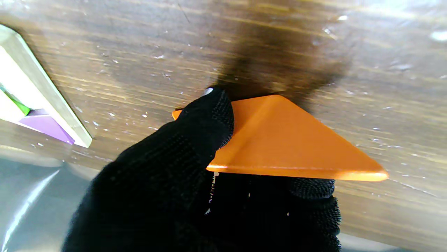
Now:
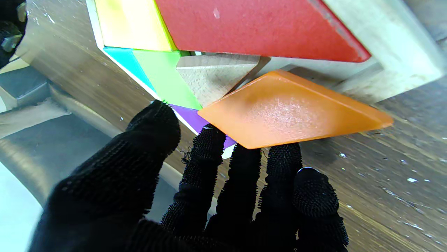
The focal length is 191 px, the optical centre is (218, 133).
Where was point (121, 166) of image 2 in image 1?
on the gripper
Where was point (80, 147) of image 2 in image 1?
[18, 185]
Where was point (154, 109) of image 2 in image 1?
on the gripper
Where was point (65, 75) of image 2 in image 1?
out of view
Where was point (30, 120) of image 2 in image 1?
out of view
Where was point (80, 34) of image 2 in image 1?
out of view
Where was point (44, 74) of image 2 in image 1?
out of view
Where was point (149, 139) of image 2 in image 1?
on the gripper
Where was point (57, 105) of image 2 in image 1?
out of view
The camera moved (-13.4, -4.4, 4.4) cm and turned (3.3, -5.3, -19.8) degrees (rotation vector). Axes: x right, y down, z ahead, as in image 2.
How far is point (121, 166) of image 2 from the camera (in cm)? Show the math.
Same point in image 1: it moves with the camera, so can't triangulate
Depth by eye ≈ 6.3 cm
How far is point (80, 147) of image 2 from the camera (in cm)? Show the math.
Same point in image 1: (18, 185)
Lens distortion: too large to triangulate
Depth by eye ≈ 45.1 cm
